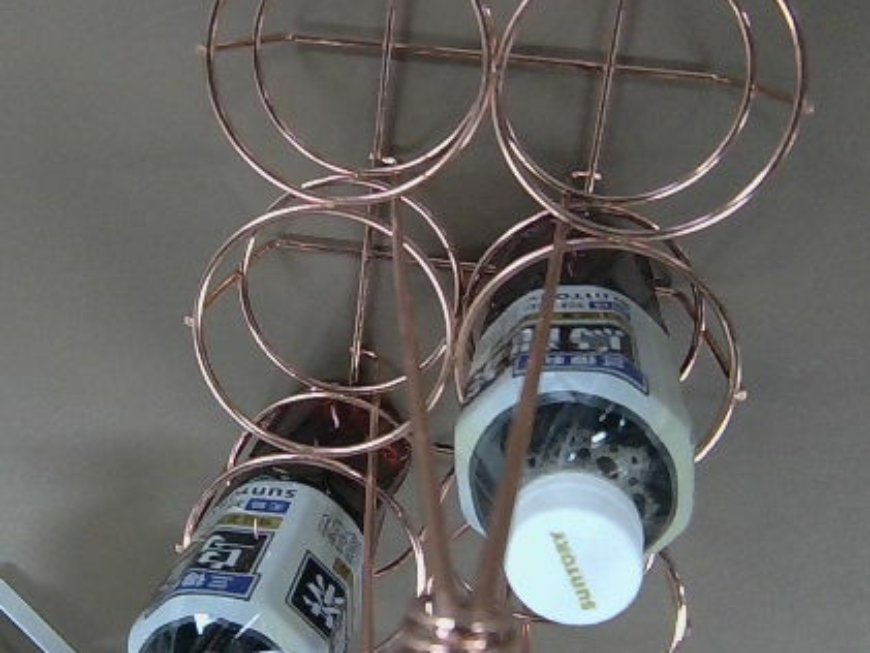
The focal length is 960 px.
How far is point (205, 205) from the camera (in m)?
0.42
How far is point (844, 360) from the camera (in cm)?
39.4
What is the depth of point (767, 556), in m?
0.42
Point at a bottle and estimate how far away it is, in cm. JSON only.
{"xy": [240, 639], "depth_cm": 27.7}
